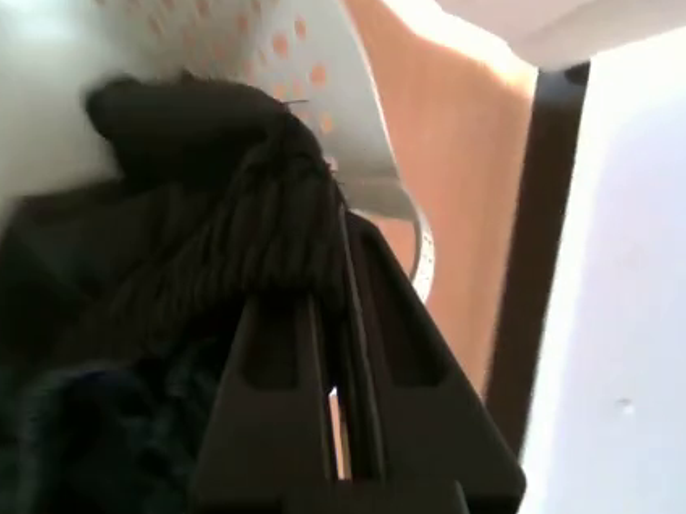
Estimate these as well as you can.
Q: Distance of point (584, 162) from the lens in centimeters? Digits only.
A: 79.6
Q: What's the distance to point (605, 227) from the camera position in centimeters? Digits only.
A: 73.8
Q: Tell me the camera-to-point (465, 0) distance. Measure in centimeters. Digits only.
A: 75.7
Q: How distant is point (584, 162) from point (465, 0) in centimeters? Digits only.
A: 28.7
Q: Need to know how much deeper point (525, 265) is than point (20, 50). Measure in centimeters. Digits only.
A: 31.7
